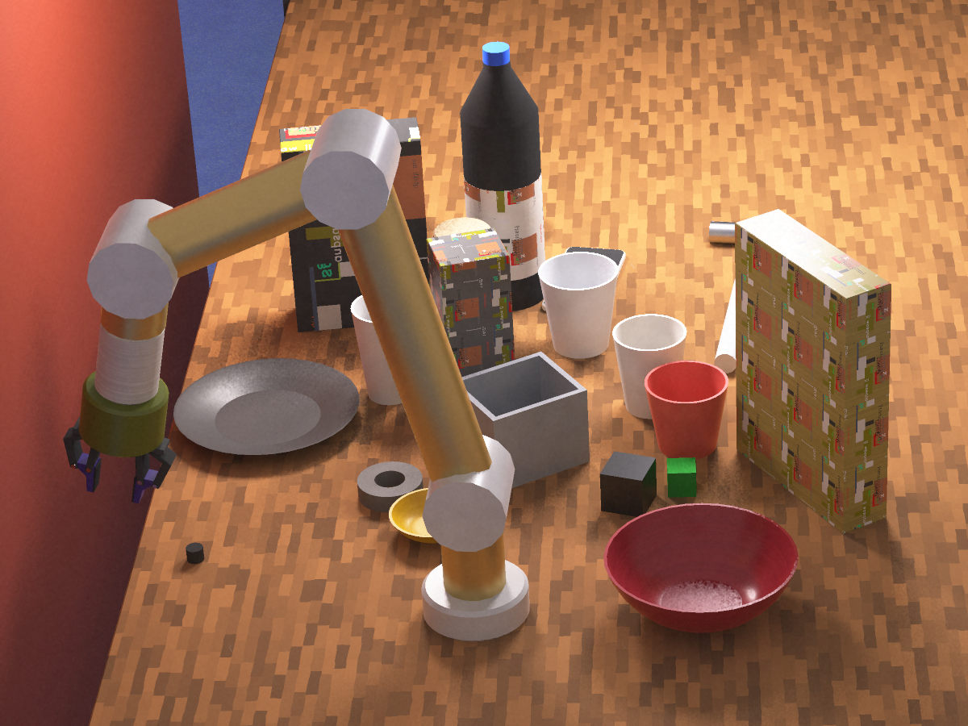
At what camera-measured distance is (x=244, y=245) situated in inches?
104.65

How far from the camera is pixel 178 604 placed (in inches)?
114.68

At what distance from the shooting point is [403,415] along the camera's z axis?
3202 mm

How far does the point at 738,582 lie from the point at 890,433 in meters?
0.326

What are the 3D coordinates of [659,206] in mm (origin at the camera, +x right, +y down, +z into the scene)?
(214, -191, 3595)

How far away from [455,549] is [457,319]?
40.0cm

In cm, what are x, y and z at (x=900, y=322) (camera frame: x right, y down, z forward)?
(46.8, -4.6, 332.2)

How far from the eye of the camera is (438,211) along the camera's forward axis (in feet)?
11.849

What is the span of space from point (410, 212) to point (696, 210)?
1.433 feet

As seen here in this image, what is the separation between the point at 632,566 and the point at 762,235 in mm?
357

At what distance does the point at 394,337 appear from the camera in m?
2.693

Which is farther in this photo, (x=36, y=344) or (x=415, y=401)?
(x=36, y=344)

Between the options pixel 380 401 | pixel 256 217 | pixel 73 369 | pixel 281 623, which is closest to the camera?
pixel 256 217

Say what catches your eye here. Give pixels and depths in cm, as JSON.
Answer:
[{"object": "plate", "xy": [266, 406], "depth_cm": 322.4}]

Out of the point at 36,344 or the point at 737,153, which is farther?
the point at 737,153

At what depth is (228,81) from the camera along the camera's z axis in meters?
5.792

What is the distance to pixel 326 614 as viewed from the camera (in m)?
2.886

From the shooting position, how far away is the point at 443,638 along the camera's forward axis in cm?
284.1
